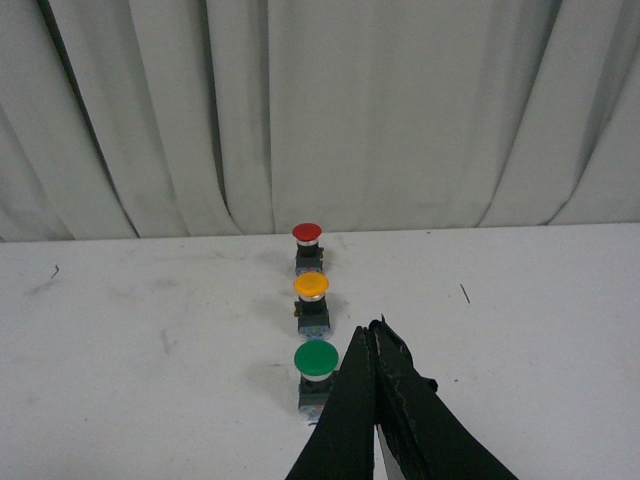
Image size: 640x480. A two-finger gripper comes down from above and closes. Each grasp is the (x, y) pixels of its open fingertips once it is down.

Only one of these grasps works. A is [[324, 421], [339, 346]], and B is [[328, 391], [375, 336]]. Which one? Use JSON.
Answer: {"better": "A", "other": "finger_hits_object"}

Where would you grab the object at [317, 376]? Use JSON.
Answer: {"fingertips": [[284, 380], [349, 376]]}

